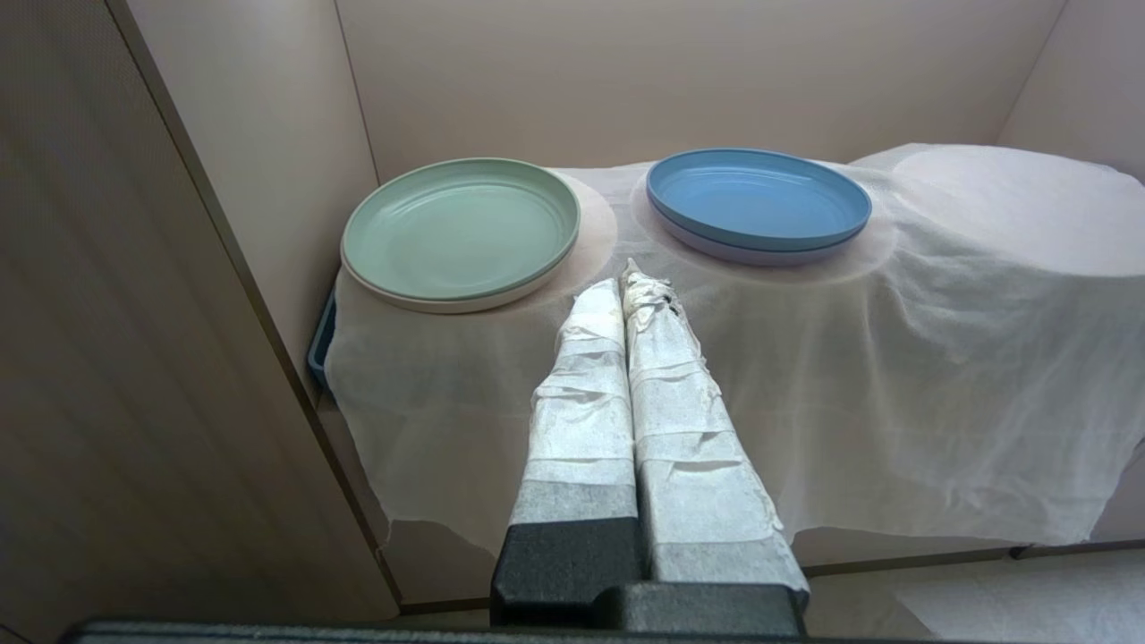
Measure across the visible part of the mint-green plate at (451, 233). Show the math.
Physical span ≈ 19.3 cm
Edge pixels: (342, 242), (578, 224)
Span in pixels = sqrt((578 - 342)^2 + (242 - 224)^2) = 237 px
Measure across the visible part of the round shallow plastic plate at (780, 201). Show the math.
Physical span ≈ 19.4 cm
Edge pixels: (648, 187), (870, 212)
Span in pixels = sqrt((870 - 648)^2 + (212 - 187)^2) = 223 px
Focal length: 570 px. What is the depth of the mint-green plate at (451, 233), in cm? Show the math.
Depth = focal length * physical span / span in pixels = 570 * 19.3 / 237 = 46.4 cm
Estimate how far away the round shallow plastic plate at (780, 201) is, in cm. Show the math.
Depth = focal length * physical span / span in pixels = 570 * 19.4 / 223 = 49.6 cm
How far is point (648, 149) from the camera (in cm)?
72.0
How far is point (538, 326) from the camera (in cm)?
43.1
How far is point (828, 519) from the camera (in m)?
0.556
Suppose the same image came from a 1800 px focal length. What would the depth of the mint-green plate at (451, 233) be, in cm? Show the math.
Depth = focal length * physical span / span in pixels = 1800 * 19.3 / 237 = 146.6 cm
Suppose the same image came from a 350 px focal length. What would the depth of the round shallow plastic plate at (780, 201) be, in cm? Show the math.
Depth = focal length * physical span / span in pixels = 350 * 19.4 / 223 = 30.4 cm
